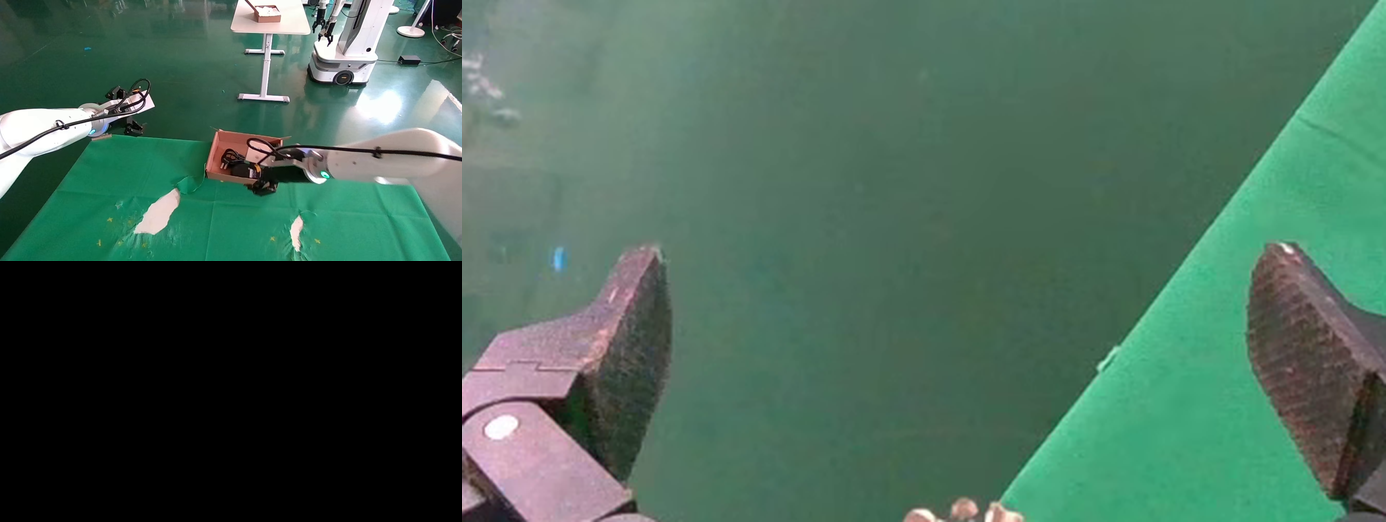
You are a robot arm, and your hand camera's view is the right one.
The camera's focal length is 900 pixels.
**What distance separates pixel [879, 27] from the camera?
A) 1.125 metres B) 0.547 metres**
B)

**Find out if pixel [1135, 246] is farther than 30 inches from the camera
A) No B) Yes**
A)

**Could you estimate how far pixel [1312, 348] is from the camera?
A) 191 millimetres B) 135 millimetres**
B)

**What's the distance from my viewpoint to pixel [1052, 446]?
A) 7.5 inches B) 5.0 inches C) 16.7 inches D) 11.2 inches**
C)

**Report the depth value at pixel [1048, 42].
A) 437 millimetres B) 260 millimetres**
A)

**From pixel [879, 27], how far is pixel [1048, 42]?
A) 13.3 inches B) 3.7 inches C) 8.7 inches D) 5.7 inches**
D)

